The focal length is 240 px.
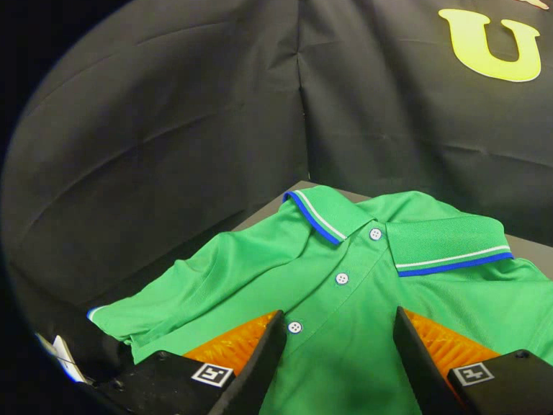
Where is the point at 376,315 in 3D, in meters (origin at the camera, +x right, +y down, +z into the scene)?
(0.061, 0.082, 0.130)

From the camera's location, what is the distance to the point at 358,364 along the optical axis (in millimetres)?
103

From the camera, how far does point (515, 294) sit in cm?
8.7

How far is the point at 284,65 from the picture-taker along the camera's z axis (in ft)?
2.078

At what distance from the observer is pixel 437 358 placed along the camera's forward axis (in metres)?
0.064

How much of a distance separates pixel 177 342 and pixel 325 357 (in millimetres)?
113

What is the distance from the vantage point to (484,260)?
111 mm

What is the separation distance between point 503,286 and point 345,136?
2.431 ft

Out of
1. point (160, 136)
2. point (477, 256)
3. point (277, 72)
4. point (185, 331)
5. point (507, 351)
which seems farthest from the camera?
point (277, 72)

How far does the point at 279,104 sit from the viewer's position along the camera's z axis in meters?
0.691

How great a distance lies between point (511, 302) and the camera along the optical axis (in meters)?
0.085

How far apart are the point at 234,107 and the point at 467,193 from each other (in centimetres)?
77.9

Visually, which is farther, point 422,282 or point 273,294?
point 273,294

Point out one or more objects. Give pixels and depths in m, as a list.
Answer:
- shirt (339, 359): 0.110 m
- booth wall (202, 119): 0.589 m

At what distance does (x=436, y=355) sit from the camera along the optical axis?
6.6cm

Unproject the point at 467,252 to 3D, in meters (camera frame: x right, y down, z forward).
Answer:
(0.133, 0.036, 0.124)

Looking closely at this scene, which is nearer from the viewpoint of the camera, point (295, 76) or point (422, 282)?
point (422, 282)

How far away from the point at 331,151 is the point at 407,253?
72.0 centimetres
